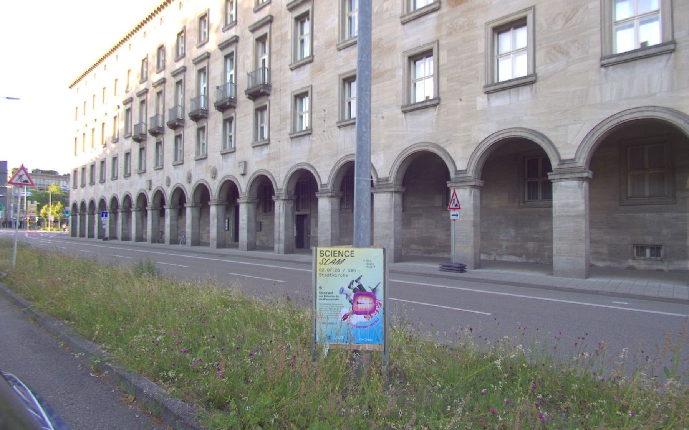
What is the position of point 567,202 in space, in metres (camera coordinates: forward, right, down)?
(12.40, 7.18, -0.39)

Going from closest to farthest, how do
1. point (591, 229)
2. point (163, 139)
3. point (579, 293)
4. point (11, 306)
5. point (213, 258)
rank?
point (11, 306) < point (579, 293) < point (591, 229) < point (213, 258) < point (163, 139)

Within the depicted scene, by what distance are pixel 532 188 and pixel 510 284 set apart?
6.38 metres

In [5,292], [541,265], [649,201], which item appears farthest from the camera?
[541,265]

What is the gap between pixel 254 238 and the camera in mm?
24411

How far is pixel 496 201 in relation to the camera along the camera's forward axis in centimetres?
1728

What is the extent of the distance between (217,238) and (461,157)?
18198mm

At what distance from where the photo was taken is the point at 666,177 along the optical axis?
13.7m

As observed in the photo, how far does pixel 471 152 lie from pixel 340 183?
723cm

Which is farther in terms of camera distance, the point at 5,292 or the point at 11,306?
the point at 5,292

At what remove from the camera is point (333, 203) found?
63.7 ft

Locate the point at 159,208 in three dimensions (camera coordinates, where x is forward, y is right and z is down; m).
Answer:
(34.19, -16.53, -0.52)

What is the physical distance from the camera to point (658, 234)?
44.5 feet

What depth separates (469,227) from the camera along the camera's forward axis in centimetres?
1451

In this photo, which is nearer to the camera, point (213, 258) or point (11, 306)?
point (11, 306)

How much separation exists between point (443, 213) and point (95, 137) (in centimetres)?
4440

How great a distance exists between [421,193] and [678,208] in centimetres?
1004

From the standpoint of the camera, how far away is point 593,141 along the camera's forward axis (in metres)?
11.9

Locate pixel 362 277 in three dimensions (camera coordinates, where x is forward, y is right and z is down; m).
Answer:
(13.17, 0.61, 2.08)

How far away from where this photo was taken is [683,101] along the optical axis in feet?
34.8

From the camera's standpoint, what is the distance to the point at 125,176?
37608mm

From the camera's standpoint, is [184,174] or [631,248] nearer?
[631,248]

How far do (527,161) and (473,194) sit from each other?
414 cm
